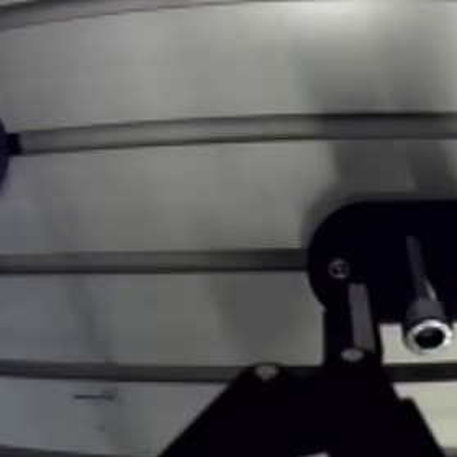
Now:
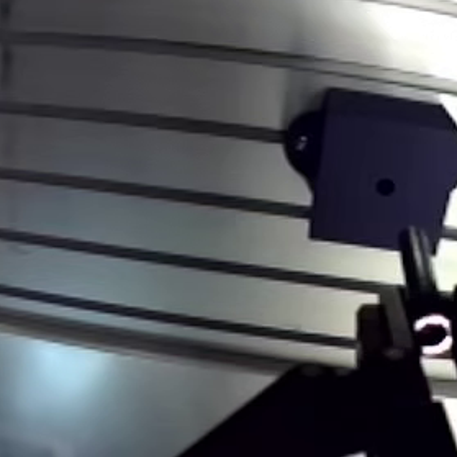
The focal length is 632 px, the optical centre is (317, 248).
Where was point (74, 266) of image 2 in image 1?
out of view
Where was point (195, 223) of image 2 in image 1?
out of view
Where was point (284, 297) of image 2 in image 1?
out of view
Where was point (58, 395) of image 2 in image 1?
out of view
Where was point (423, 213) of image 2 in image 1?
out of view
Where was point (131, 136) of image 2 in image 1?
out of view
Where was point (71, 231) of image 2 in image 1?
out of view
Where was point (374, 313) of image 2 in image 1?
on the gripper
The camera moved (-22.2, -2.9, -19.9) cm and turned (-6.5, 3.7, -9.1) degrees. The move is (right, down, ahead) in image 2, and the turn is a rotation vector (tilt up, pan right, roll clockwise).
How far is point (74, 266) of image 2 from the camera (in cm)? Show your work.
Same point in image 1: out of view, so can't triangulate
Depth: about 44.6 cm
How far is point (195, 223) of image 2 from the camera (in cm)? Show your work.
Same point in image 1: out of view, so can't triangulate
Depth: about 42.9 cm
